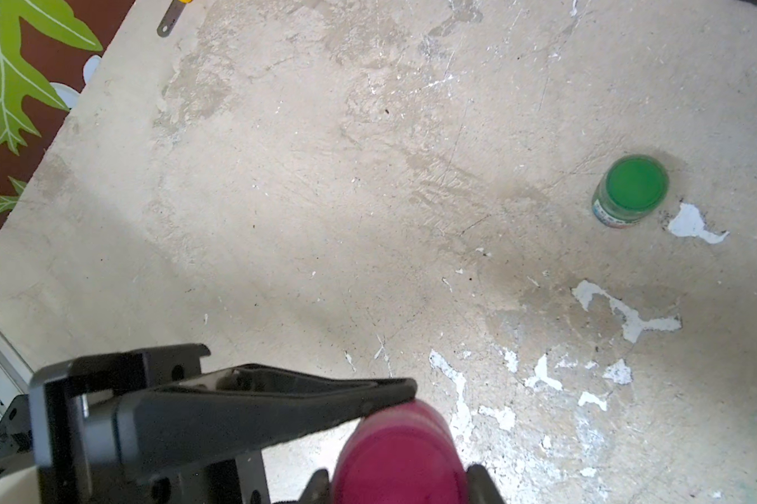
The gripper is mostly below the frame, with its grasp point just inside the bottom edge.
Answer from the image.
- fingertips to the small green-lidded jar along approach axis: 15 centimeters
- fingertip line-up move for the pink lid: Right by 0 centimeters / up by 1 centimeter
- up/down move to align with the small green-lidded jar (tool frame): Up by 3 centimeters
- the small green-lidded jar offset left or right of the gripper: Right by 14 centimeters
